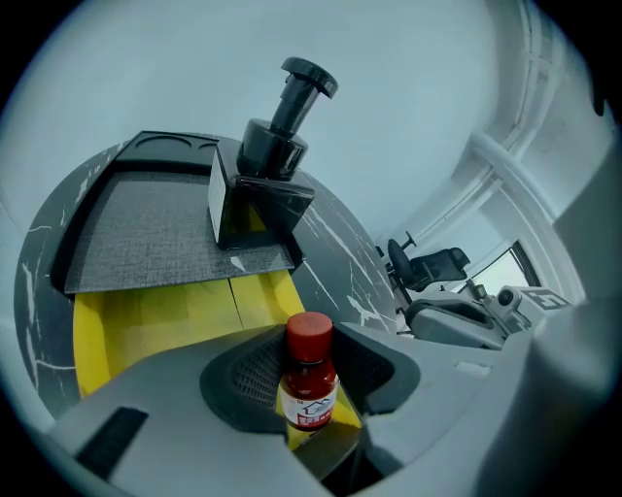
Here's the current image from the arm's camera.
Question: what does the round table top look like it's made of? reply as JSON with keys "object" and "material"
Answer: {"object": "round table top", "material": "dark marble or marble-look surface with white veins"}

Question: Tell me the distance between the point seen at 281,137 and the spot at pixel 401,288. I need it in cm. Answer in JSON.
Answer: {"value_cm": 215.5}

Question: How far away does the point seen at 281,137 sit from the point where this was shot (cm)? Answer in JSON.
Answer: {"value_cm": 7.3}

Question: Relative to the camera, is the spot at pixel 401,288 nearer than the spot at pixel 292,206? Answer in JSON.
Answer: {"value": false}

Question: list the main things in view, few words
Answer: gripper, red-capped bottle, yellow drawer or tray, grey textured panel, black knobbed object, office chair

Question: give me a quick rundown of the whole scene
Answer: Fisheye view from a gripper holding a red-capped bottle with a white label in front of a yellow compartment. Behind it is a grey textured panel and a black block-shaped object with a knob on top, all on a dark veined surface. An office chair and some pale equipment are off to the right, against white walls.

